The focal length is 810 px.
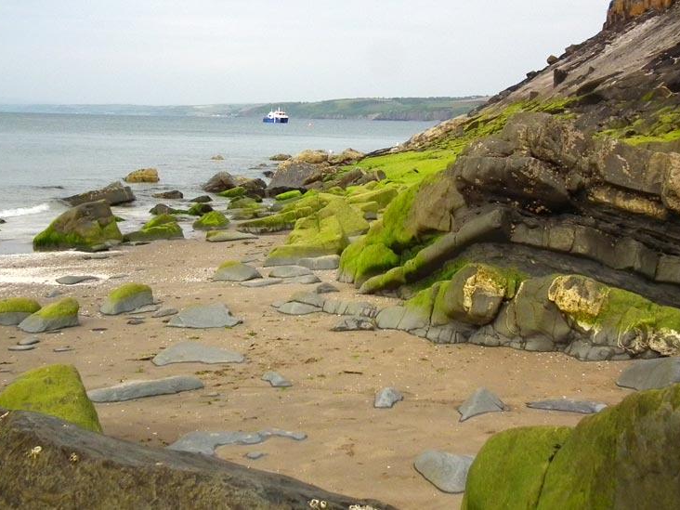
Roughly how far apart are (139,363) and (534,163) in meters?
6.89

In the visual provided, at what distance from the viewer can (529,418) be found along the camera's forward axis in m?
8.60

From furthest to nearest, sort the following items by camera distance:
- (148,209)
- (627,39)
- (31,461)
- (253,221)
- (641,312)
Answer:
(627,39) → (148,209) → (253,221) → (641,312) → (31,461)

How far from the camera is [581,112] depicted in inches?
1477

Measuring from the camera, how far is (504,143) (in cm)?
1404

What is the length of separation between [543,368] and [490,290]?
157 cm

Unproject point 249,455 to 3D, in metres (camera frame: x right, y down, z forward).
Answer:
(-0.85, 1.87, 7.59)

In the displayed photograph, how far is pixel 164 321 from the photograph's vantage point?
14.3 meters

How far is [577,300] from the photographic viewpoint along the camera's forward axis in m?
11.4

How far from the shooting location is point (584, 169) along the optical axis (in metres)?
13.0

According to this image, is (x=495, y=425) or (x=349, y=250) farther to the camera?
(x=349, y=250)

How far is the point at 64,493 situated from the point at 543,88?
56238 mm

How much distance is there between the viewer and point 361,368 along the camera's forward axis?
11072 millimetres

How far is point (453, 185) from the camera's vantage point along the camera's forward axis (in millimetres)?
14627

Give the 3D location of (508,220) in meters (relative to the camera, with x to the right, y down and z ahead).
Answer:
(2.81, -0.57, 13.55)

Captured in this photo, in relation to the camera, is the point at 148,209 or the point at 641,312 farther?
the point at 148,209

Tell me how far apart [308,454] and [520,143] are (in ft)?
25.7

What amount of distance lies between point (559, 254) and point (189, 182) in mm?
44118

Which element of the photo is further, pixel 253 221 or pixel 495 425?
pixel 253 221

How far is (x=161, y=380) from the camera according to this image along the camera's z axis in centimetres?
1011

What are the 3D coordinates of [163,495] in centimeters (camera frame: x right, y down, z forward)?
(-74, 100, 338)

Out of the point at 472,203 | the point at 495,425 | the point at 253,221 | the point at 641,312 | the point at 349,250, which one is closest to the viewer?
the point at 495,425

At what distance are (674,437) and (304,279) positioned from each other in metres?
14.2
